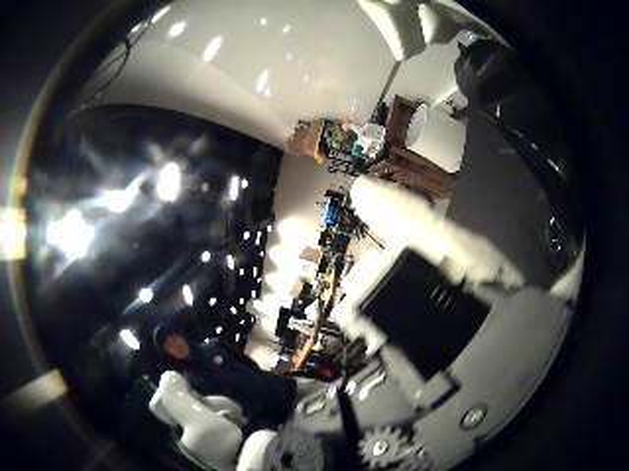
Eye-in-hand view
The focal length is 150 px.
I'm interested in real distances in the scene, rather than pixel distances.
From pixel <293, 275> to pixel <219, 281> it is 2.87m.
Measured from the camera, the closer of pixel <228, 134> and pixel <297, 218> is pixel <228, 134>.
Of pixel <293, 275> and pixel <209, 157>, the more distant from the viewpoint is pixel <293, 275>.
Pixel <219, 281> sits 4.08m from the camera.
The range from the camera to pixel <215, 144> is 2.81m.
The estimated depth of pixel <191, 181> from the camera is 2.57m.
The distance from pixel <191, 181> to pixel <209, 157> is 0.71m.
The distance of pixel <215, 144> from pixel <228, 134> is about 0.52m.
